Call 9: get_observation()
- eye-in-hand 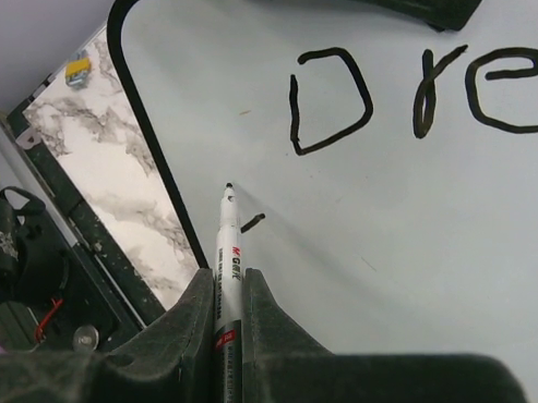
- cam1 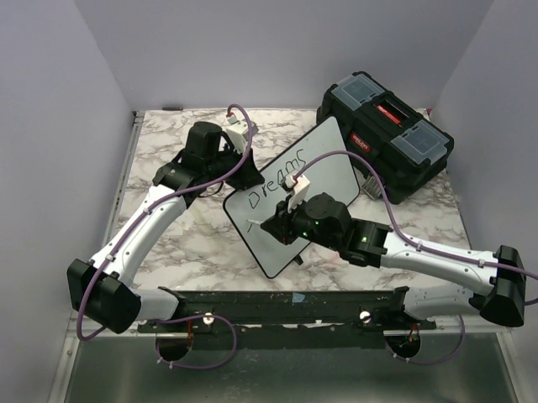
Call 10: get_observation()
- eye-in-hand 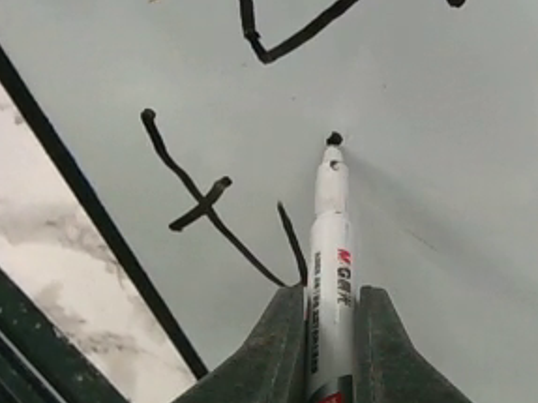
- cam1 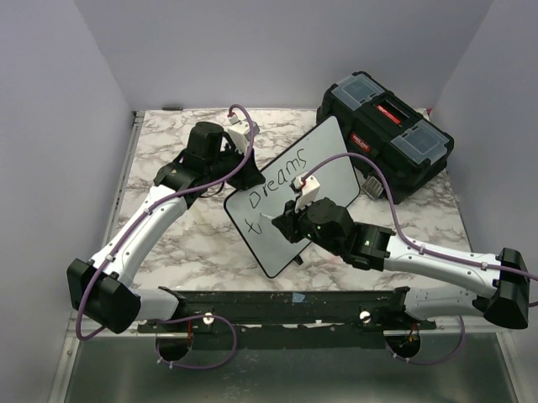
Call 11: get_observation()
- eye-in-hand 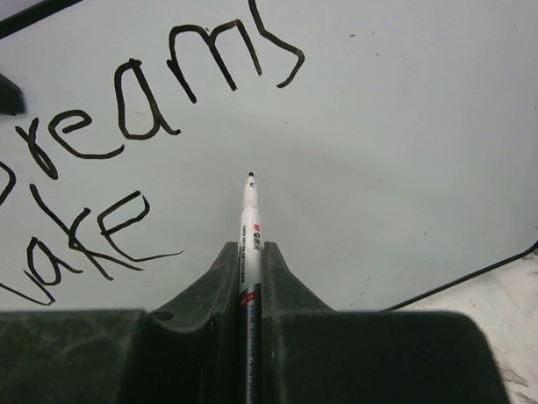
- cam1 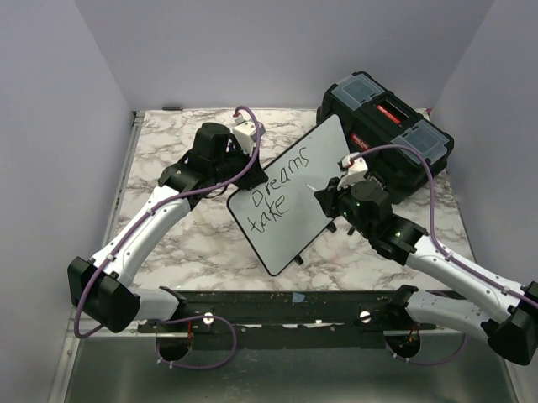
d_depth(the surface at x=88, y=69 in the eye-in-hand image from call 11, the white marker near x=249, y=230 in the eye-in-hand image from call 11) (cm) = 2.4
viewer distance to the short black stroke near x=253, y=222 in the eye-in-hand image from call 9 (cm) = 21.0
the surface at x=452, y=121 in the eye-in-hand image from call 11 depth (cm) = 22.4
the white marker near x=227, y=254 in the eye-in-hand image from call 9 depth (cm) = 14.8
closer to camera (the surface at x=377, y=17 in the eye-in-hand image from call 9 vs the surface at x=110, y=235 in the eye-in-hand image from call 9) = surface at x=377, y=17 in the eye-in-hand image from call 9
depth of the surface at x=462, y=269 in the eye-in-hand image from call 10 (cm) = 20.9
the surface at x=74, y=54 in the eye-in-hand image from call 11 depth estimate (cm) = 16.7
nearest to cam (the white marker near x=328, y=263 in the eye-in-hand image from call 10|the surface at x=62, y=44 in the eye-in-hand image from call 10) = white marker near x=328, y=263 in the eye-in-hand image from call 10
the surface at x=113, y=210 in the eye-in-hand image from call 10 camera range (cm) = 21.8
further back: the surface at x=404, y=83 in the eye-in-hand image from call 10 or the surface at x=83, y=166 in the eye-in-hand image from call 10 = surface at x=83, y=166 in the eye-in-hand image from call 10
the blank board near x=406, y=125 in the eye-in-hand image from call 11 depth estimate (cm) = 21.8
